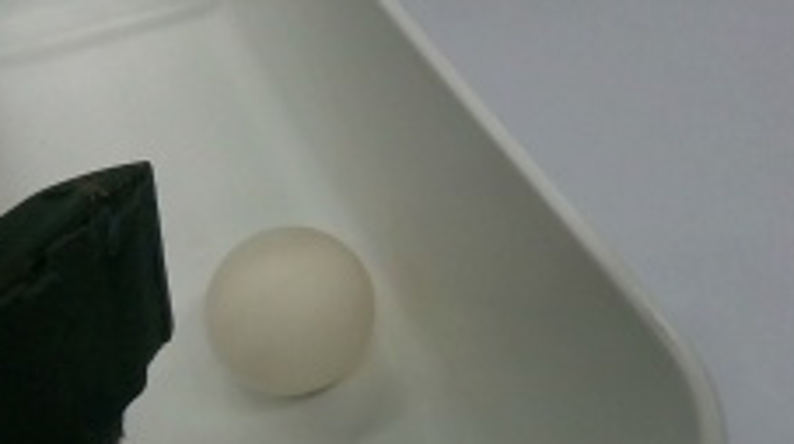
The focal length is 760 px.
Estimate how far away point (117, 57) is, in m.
0.27
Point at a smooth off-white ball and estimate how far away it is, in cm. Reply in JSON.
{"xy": [292, 298], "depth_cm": 17.3}
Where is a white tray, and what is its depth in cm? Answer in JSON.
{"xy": [110, 12], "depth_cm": 28.5}
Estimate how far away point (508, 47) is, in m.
0.29
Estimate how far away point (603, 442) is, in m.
0.13
